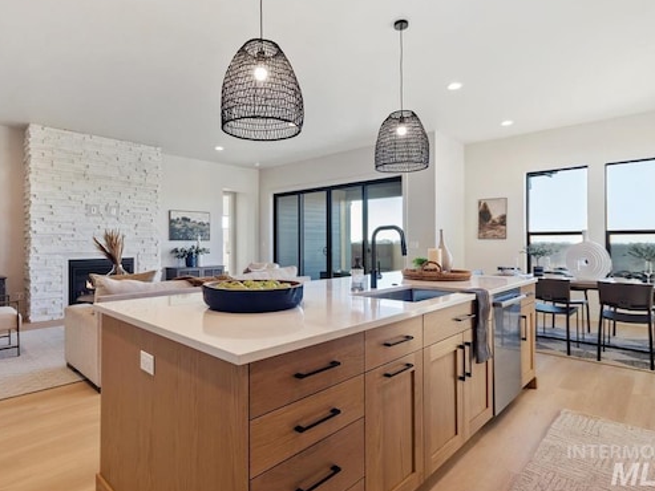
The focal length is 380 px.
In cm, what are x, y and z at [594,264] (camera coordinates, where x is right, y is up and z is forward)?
(293, -21, 434)

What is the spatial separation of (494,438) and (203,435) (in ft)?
6.52

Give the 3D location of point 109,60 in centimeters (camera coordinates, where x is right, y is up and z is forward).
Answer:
(-213, 181, 353)

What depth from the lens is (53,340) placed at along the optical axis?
4406 mm

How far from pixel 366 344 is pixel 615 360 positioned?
382cm

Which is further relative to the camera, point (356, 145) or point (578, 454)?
point (356, 145)

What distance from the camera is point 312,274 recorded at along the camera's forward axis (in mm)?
8173

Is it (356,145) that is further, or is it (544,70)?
(356,145)

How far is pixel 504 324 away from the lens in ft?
8.42

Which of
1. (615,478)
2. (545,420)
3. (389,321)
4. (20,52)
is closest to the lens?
(389,321)

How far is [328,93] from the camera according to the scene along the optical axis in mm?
4515

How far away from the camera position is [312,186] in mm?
7874

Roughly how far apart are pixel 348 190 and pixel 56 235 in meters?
5.07

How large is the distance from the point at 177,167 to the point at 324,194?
3041 millimetres

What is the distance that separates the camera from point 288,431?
114 cm

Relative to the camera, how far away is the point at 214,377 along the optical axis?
111cm

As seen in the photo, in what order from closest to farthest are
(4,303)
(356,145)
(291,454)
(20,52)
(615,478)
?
(291,454) < (615,478) < (20,52) < (4,303) < (356,145)

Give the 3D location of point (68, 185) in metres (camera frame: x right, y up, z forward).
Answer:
(-4.04, 0.94, 5.62)

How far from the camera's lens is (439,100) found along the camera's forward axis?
4787 millimetres

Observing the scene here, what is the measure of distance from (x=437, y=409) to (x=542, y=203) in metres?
5.46

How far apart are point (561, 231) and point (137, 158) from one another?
7135 millimetres

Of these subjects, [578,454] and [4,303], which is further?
[4,303]

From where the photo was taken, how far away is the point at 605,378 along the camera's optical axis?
3470 mm
